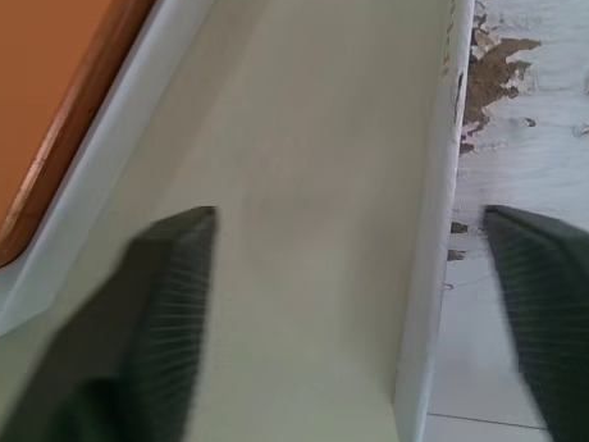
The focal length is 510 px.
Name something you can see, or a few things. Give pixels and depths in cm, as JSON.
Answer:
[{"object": "lid", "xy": [570, 139], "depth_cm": 11.2}]

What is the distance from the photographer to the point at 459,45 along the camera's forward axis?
0.10 m

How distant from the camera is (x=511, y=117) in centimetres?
11.3

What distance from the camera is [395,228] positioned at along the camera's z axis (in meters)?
0.12

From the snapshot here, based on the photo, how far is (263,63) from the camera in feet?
0.40

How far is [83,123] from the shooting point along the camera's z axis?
0.328ft

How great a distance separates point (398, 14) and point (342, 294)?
69mm

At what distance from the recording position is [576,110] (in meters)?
0.11

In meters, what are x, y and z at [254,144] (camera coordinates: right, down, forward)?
(-0.010, -0.019, 0.123)

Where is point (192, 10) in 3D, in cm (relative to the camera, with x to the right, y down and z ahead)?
(-2.3, -4.7, 11.2)

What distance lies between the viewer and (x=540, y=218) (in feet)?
0.30

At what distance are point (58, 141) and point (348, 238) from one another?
6.6 cm

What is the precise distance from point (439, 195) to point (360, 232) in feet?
0.09

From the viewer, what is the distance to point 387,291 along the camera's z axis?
0.12m

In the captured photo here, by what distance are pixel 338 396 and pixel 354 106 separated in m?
0.07
